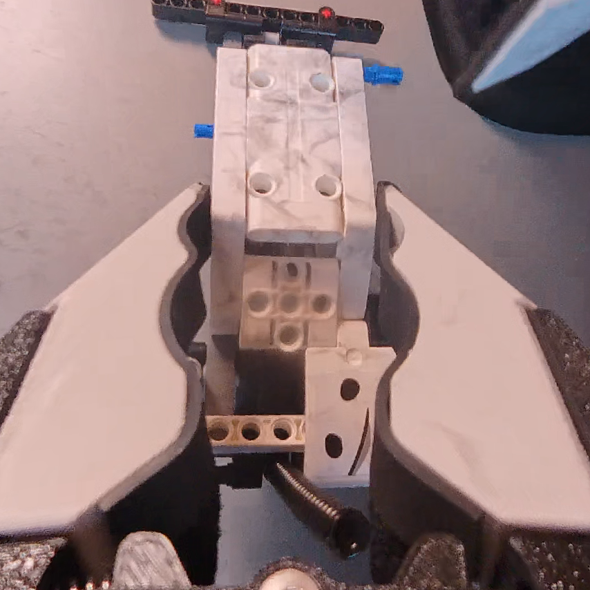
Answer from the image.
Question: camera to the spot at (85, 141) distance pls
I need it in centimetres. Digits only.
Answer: 21.8

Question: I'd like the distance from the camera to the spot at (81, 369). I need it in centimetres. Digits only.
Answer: 8.4

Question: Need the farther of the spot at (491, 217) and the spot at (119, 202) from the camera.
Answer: spot at (491, 217)

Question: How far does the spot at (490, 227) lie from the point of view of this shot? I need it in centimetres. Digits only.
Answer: 25.2

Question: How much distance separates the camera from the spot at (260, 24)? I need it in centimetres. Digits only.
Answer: 23.8

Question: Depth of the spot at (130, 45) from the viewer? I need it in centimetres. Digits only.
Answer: 23.2

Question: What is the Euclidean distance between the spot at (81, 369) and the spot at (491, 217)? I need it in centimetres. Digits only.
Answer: 21.4

